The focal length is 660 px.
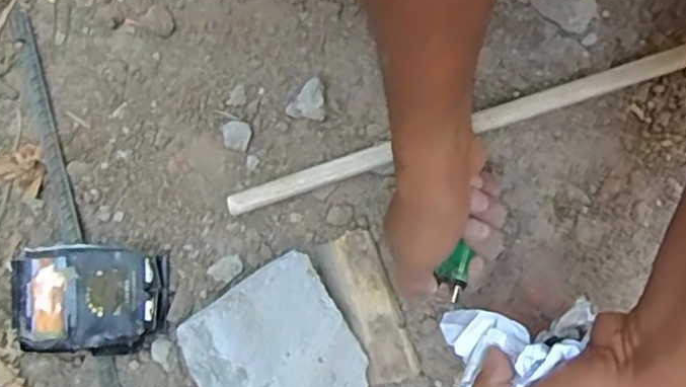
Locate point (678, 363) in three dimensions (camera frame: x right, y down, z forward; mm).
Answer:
(162, 82, 331)

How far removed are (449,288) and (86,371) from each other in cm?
28.1

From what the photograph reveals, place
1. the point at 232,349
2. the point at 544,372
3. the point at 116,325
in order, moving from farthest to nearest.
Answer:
the point at 116,325 → the point at 232,349 → the point at 544,372

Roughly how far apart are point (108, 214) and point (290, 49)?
200 millimetres

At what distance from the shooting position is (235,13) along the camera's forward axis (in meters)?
0.555

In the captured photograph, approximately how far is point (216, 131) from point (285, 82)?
7.0 cm

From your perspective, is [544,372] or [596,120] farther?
[596,120]

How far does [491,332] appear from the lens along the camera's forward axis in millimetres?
423

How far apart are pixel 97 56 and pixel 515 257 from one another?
0.380m

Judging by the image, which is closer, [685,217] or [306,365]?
[685,217]

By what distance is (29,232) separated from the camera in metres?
0.524

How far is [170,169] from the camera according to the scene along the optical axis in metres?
0.532

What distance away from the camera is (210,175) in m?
0.530

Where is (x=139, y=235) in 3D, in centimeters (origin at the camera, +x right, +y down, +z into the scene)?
(-16.2, 3.3, 52.2)

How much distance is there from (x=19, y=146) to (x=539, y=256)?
1.395 feet

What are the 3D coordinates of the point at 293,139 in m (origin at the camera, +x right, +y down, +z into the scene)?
(-0.040, -0.044, 0.536)

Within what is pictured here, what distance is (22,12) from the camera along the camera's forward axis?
0.546m

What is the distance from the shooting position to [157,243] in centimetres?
52.1

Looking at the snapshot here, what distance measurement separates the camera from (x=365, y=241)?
0.512 m

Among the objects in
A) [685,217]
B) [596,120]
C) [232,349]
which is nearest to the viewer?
[685,217]

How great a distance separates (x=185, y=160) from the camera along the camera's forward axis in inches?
20.98

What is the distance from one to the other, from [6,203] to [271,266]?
0.231 meters

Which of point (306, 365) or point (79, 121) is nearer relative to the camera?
point (306, 365)
